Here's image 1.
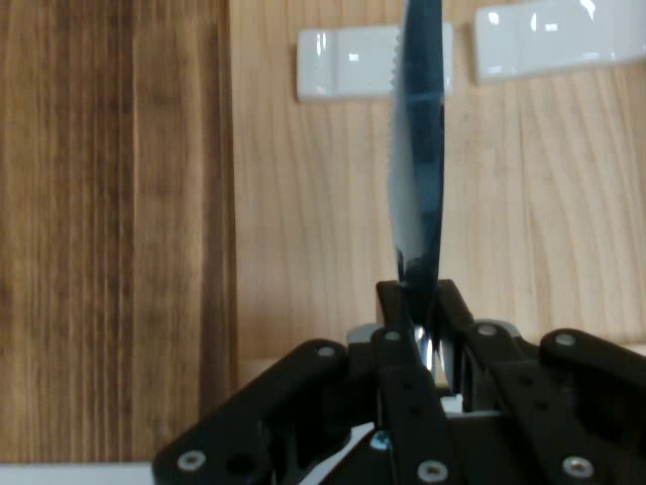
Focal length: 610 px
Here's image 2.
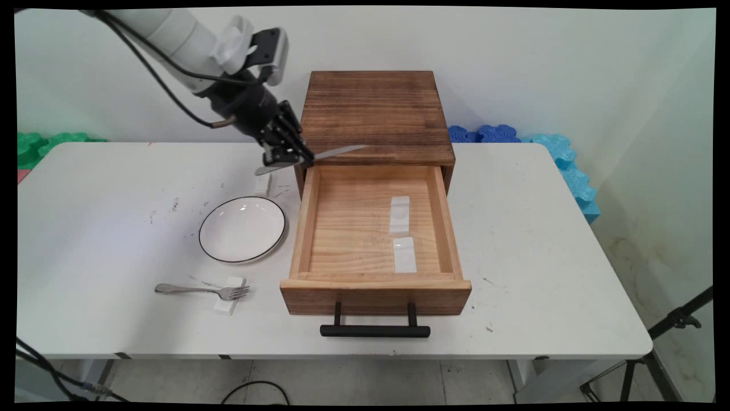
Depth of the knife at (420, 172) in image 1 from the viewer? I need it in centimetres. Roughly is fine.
About 17 centimeters.
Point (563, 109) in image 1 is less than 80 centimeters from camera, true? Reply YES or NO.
YES.
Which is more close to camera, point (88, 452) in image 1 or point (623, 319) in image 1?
Point (88, 452) in image 1.
